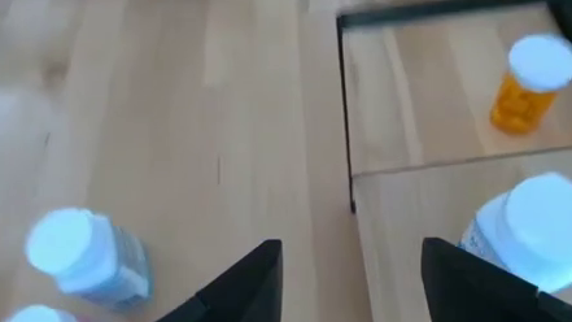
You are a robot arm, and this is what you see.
Q1. Does the left side of the frame lie nearer to the orange bottle @ <544, 57> than the right side does?
A1. No

Q2. If the orange bottle @ <544, 57> and the white bottle @ <535, 233> swapped places, would the orange bottle @ <544, 57> look bigger to the camera afterward?
A2. Yes

Q3. A graduated filter darkens the photo progressively toward its top edge. Which of the orange bottle @ <544, 57> or the white bottle @ <535, 233> gets darkened more?
A3. The orange bottle

Q4. If you pan a magnifier downward starting at the photo's top edge, which of the white bottle @ <535, 233> or the orange bottle @ <544, 57> does it pass over first?
A4. The orange bottle

